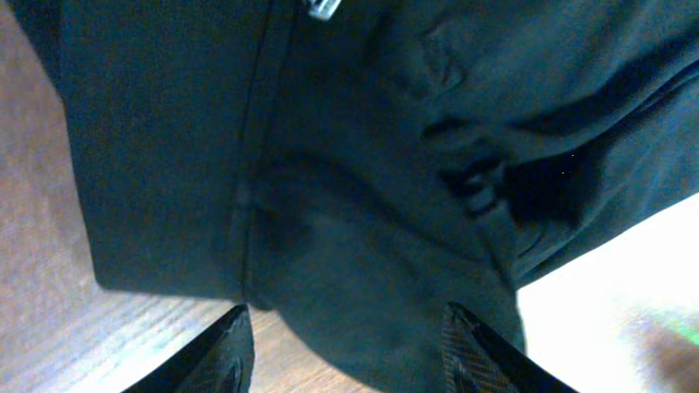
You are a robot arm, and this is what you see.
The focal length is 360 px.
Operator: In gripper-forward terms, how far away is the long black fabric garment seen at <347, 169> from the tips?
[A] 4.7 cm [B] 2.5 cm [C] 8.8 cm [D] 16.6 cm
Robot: [C]
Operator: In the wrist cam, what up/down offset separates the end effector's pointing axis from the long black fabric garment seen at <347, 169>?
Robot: 0.9 cm up
